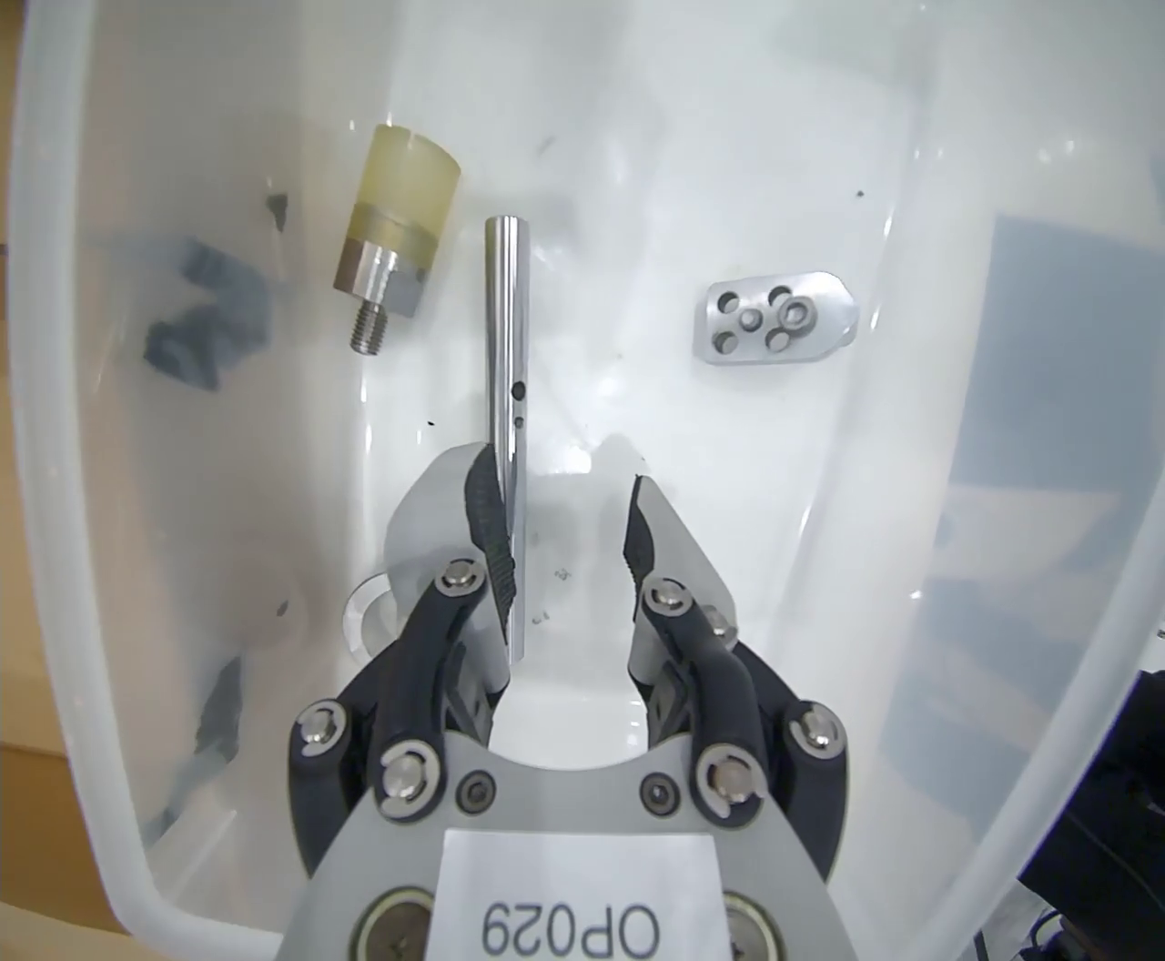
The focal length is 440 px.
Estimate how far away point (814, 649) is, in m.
0.17
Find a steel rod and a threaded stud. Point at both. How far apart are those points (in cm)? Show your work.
Steel rod: at (507, 365), depth ≈ 13.4 cm
Threaded stud: at (395, 238), depth ≈ 11.5 cm
Gap in the image plane ≈ 4.1 cm
Depth gap = 13.4 - 11.5 = 1.9 cm
Straight-line distance = sqrt(gap in the image plane^2 + depth gap^2) = sqrt(4.1^2 + 1.9^2) = 4.5 cm
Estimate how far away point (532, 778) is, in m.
0.06
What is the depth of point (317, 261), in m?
0.12
